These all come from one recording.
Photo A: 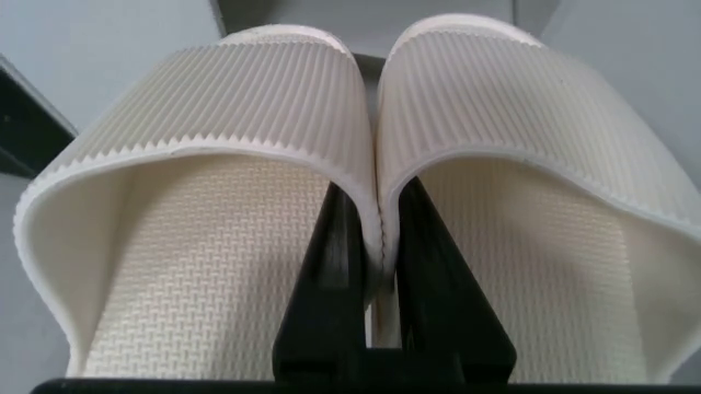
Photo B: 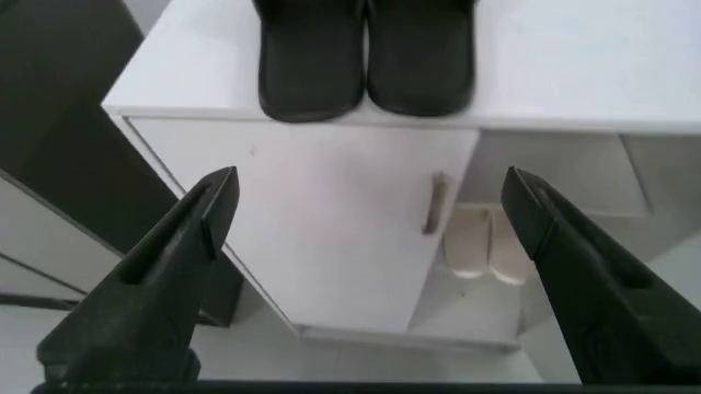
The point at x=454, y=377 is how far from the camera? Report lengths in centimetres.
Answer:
86.4
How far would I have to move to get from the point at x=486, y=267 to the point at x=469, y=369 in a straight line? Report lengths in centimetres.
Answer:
39.8
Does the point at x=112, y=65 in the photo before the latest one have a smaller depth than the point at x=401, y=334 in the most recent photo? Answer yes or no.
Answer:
Yes.
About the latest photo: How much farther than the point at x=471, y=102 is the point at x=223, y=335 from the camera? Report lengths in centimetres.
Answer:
63.6
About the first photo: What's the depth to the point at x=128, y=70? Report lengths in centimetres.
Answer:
31.8
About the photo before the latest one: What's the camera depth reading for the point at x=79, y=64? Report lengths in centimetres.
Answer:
31.7
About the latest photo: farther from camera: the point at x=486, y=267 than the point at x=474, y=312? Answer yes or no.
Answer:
No.
